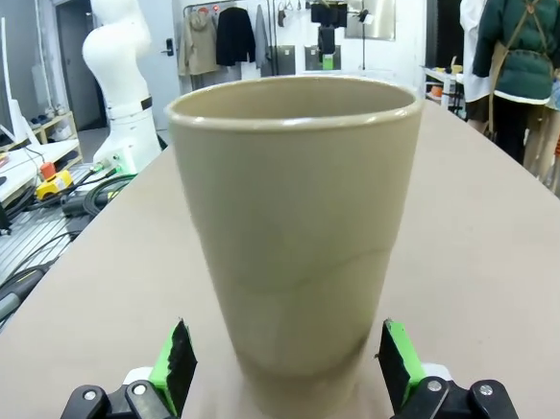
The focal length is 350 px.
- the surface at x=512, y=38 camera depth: 50.1 inches
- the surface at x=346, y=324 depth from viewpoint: 4.4 inches
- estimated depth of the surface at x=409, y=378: 3.7 inches
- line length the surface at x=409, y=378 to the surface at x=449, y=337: 5.4 inches
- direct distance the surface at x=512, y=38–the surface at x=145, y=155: 65.8 inches
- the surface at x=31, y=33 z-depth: 98.6 inches
